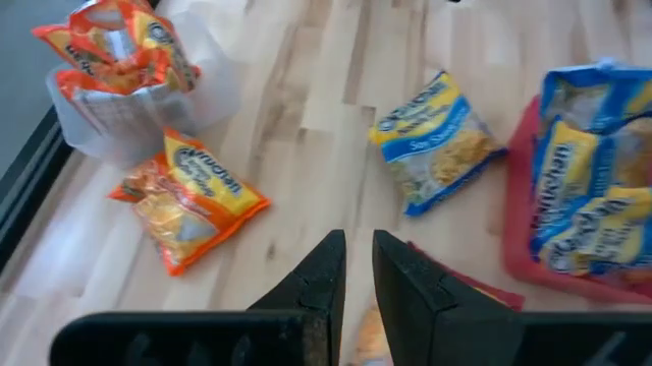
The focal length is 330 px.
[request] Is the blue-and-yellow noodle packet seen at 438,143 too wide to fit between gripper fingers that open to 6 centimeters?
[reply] yes
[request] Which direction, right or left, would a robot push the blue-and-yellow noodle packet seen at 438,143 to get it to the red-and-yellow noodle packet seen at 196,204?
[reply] left
